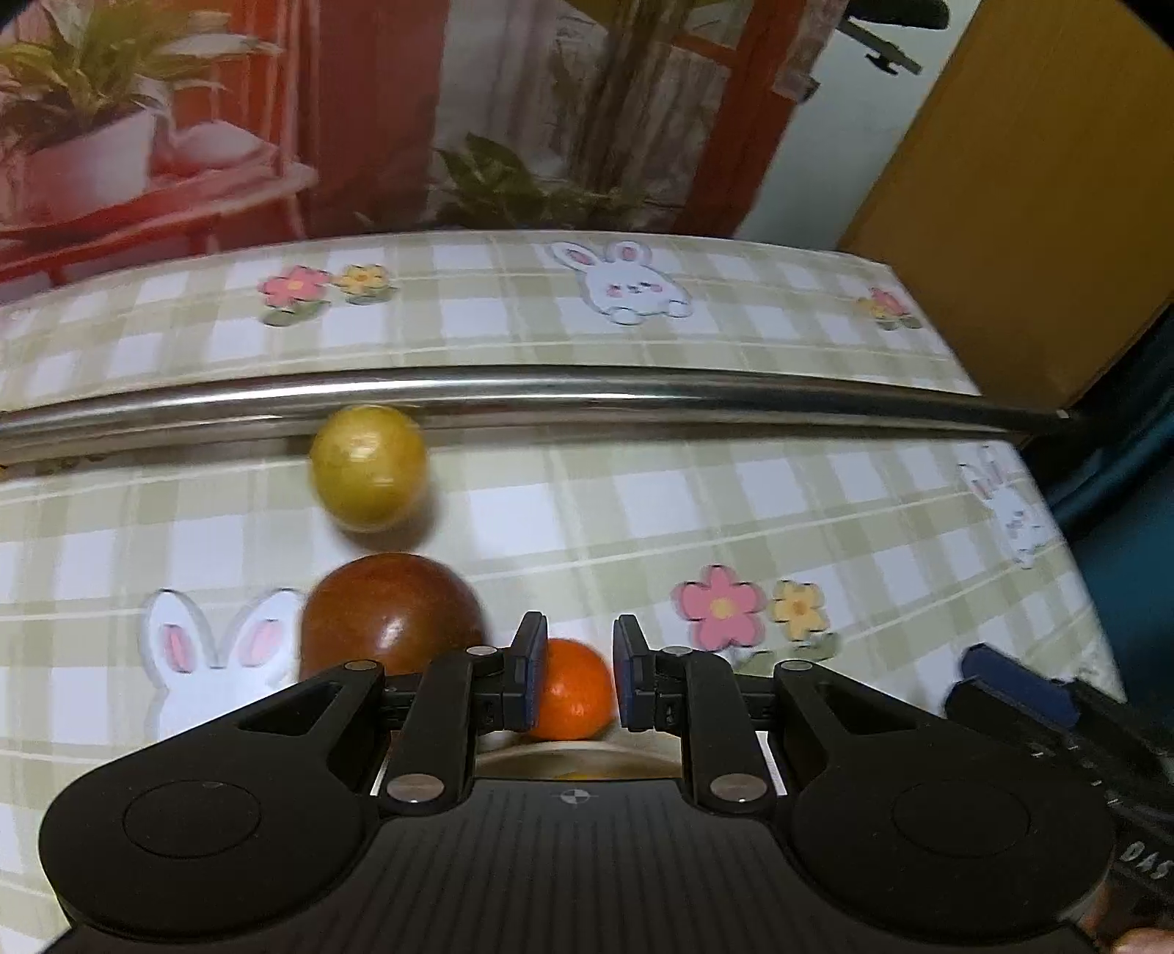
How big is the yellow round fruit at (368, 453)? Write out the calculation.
Real size ≈ 4.7 cm
Edges: (365, 405), (375, 533)
Apparent size = √((375 - 365)² + (533 - 405)²) = 128 px
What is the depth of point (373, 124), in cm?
38.7
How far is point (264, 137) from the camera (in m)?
0.35
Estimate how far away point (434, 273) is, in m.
0.30
